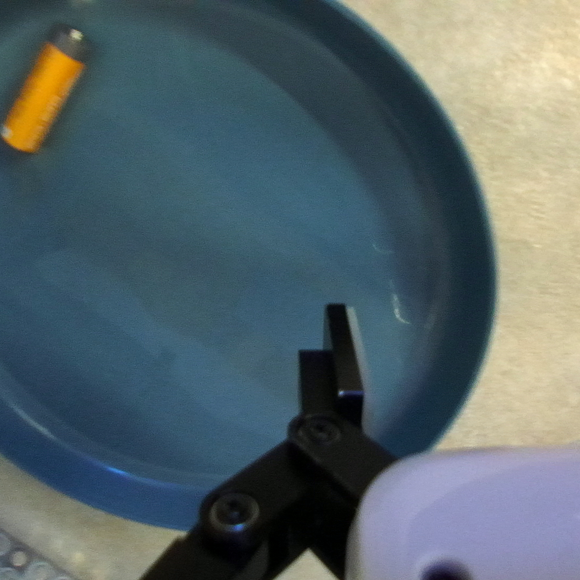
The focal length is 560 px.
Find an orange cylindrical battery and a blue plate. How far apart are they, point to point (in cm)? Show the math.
Orange cylindrical battery: at (59, 65), depth: about 20.3 cm
Blue plate: at (113, 268), depth: about 24.5 cm
Gap across the image: about 7.1 cm
Depth gap = 24.5 - 20.3 = 4.2 cm
Total distance = sqrt(gap across the image^2 + depth gap^2) = sqrt(7.1^2 + 4.2^2) = 8.2 cm
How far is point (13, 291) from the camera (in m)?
0.257
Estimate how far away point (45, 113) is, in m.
0.215
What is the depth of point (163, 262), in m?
0.241
